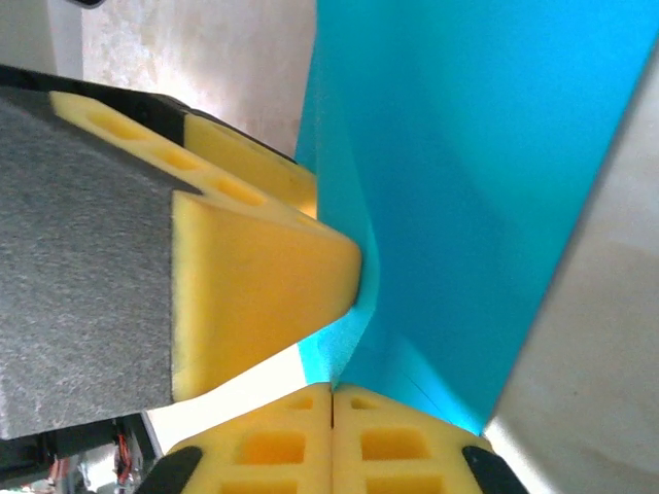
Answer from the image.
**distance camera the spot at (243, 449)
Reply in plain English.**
The spot at (243, 449) sits 2.7 in from the camera.

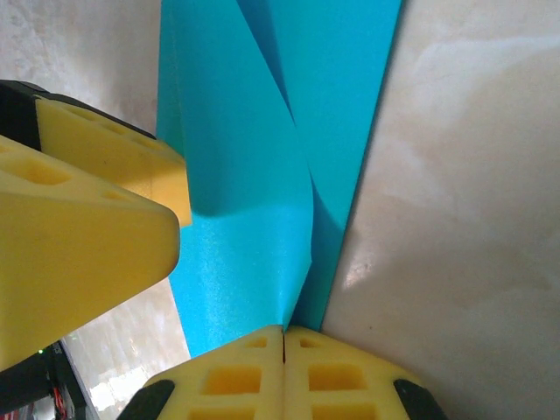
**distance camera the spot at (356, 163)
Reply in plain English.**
The spot at (356, 163) sits 2.8 in from the camera.

